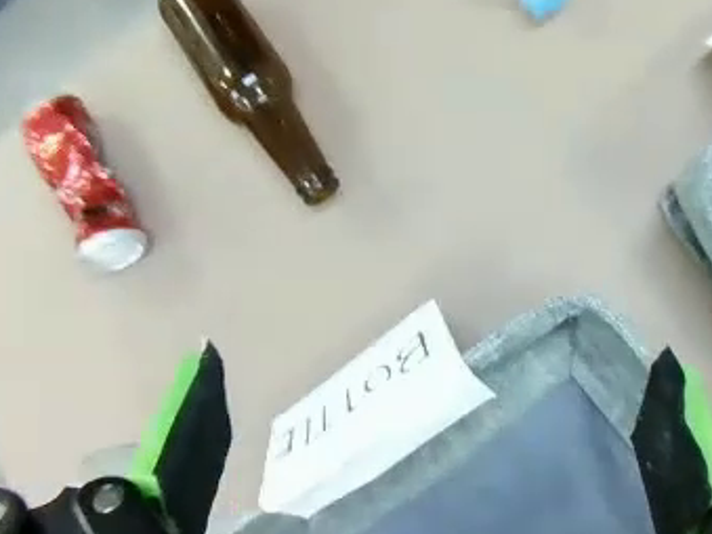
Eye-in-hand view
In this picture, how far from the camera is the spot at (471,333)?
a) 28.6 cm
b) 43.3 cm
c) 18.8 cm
b
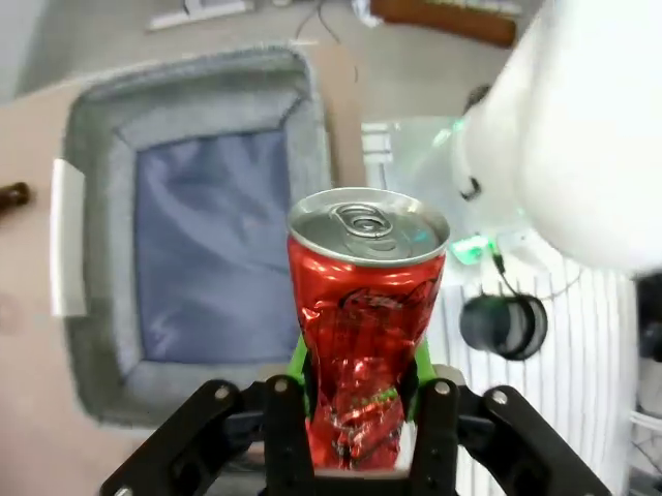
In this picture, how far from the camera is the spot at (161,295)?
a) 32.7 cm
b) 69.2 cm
a
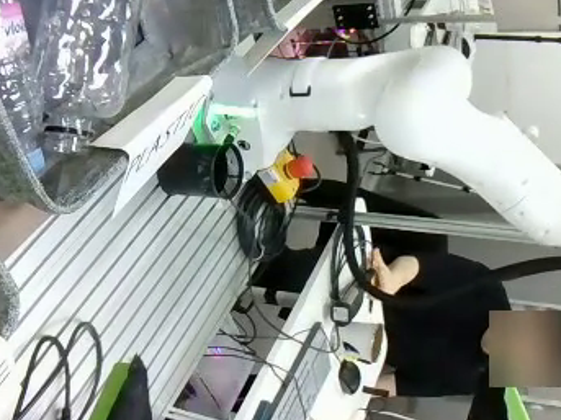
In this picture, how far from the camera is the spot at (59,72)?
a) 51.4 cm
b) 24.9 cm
a
